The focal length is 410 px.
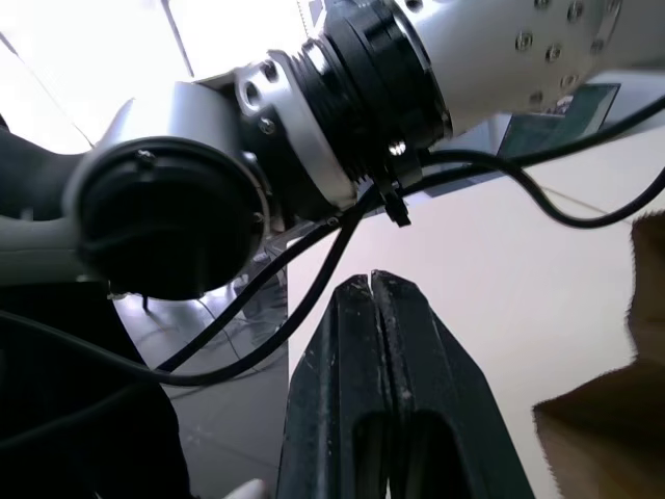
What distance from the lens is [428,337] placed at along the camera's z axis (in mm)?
69

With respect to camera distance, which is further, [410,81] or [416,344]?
[410,81]

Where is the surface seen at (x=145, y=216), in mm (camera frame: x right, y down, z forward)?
(-60, -11, 134)

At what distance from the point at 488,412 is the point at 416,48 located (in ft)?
0.382

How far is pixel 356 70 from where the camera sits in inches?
5.35

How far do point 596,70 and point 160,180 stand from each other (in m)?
0.159

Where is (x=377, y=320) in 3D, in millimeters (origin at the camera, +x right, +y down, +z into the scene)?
(9, 13, 75)

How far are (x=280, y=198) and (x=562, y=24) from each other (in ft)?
0.367

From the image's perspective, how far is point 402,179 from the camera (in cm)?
15.7

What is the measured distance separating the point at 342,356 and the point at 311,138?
0.094 meters

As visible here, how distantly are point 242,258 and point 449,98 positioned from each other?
93 mm

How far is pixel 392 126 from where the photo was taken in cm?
14.3

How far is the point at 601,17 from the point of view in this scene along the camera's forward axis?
0.437 ft

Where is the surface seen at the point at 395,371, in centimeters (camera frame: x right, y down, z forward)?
(1.1, 1.9, 6.4)

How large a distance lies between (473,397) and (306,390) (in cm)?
2.5

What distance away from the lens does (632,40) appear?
14.1 cm

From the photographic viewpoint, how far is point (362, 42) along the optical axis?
0.134 metres

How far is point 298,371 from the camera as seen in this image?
0.067 metres

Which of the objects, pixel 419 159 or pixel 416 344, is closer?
pixel 416 344

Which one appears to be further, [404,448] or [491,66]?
[491,66]

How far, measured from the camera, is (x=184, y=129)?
5.23 inches
